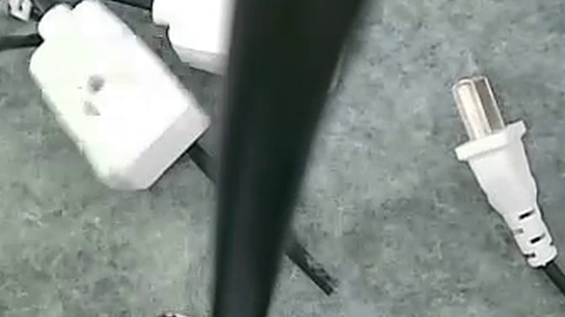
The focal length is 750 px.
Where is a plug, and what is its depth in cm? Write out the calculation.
Location: (118, 101)
Opposite edges: (64, 127), (153, 53)
Size in the image = √((153 − 64)² + (127 − 53)²) = 116 px
True size ≈ 3.3 cm
Depth = focal length × true size ÷ size in the image = 750 × 3.3 ÷ 116 = 21.3 cm
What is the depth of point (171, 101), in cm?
20.7
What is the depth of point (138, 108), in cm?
20.8
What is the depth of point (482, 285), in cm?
21.0
